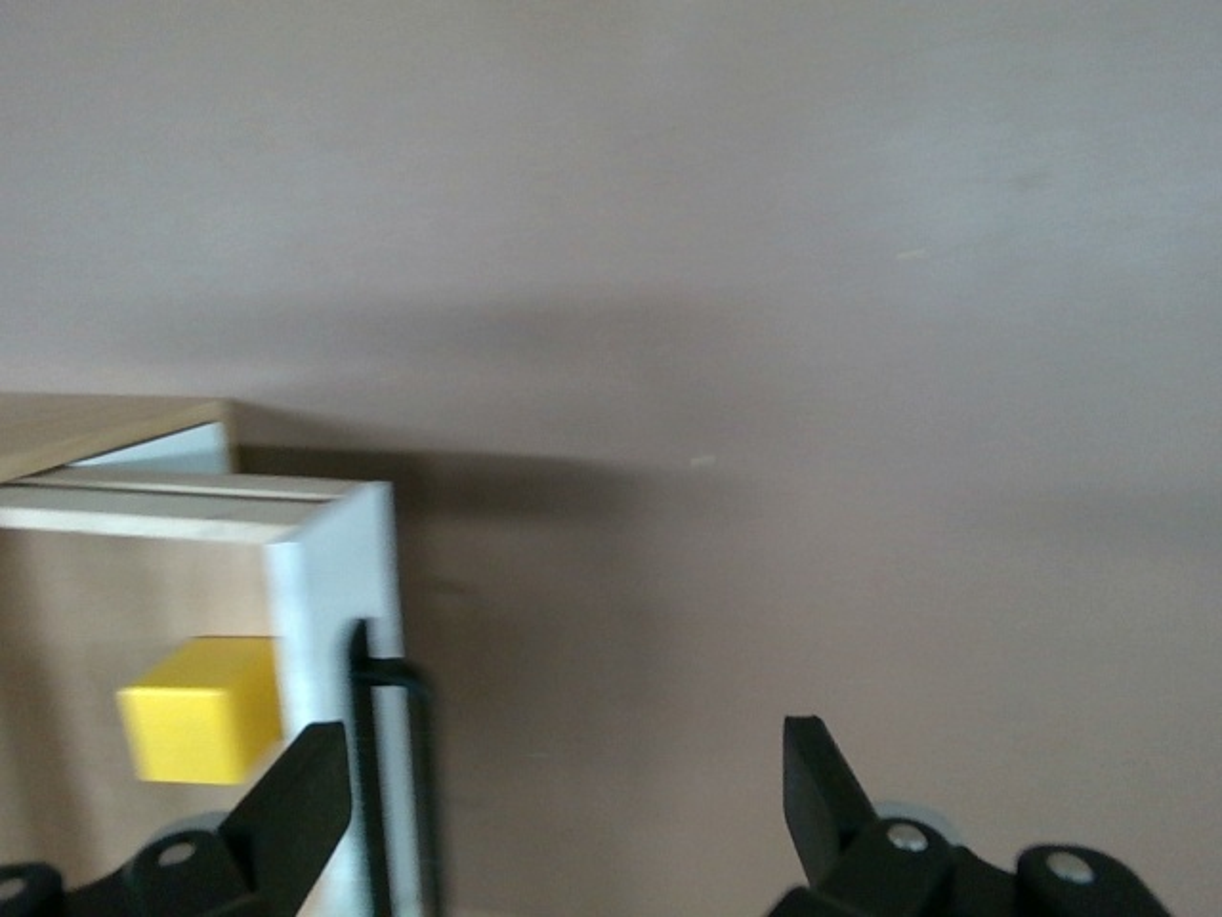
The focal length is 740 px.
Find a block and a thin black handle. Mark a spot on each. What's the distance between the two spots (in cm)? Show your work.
Block: at (201, 715), depth ≈ 33.7 cm
Thin black handle: at (371, 673), depth ≈ 33.5 cm
Difference across the image ≈ 8.2 cm
Depth difference = 33.7 - 33.5 = 0.2 cm
Total distance = sqrt(difference across the image^2 + depth difference^2) = sqrt(8.2^2 + 0.2^2) = 8.2 cm
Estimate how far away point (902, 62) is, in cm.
36.0
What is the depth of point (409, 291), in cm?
44.3
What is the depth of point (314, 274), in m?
0.453
